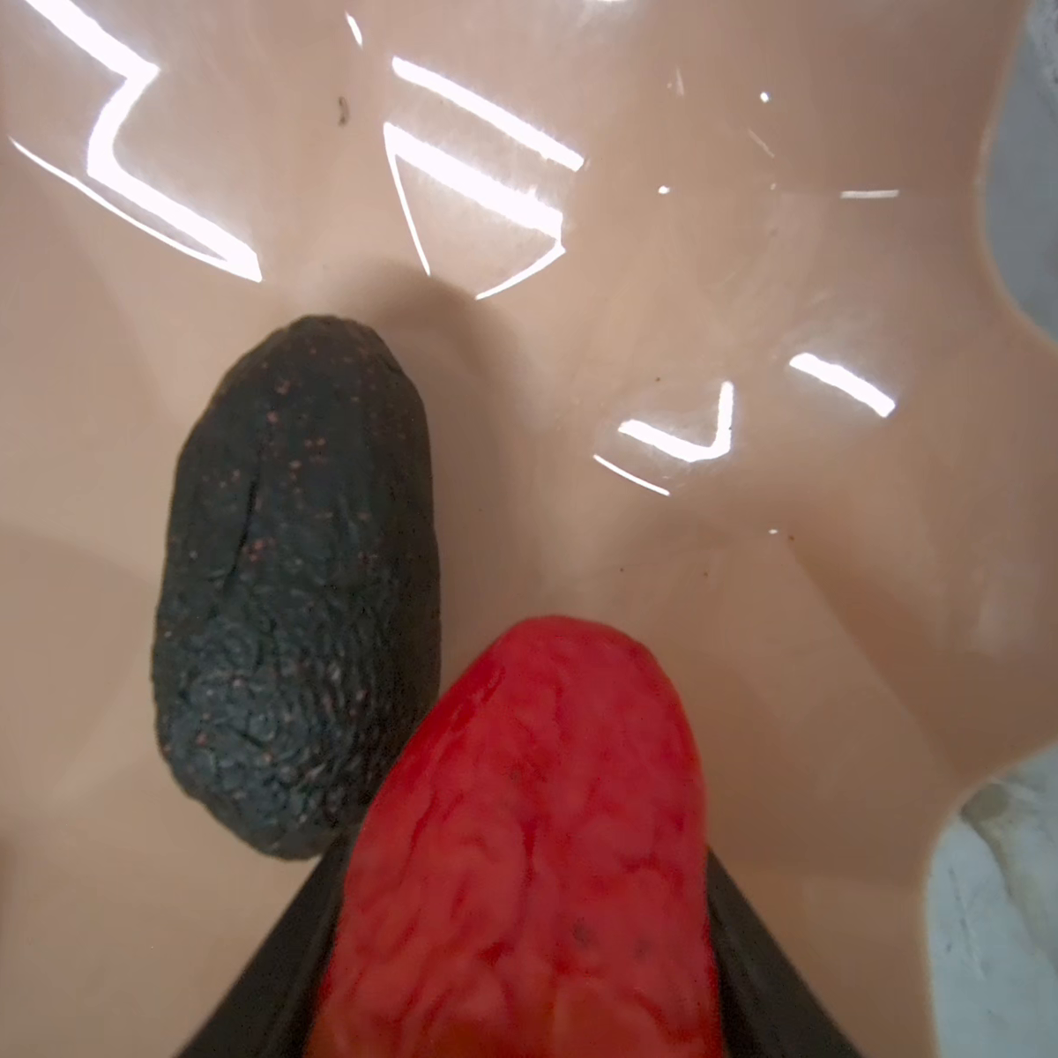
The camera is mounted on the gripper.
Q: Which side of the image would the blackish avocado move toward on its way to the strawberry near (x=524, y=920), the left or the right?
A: Right.
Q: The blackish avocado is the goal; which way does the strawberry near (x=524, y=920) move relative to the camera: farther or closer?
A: Farther.
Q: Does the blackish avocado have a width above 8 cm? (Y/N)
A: N.
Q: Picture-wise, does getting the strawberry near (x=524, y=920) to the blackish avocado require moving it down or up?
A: Up.
